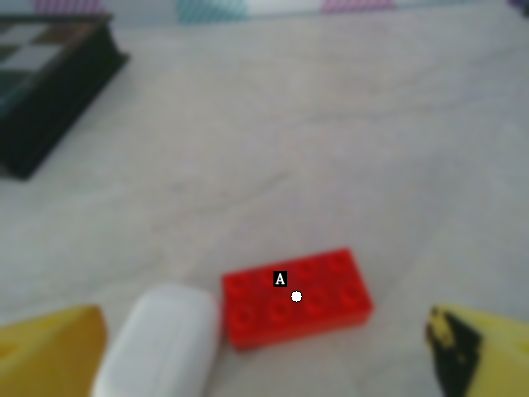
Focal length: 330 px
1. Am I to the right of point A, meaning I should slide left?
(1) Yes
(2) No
(2)
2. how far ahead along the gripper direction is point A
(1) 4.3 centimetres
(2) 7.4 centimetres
(1)
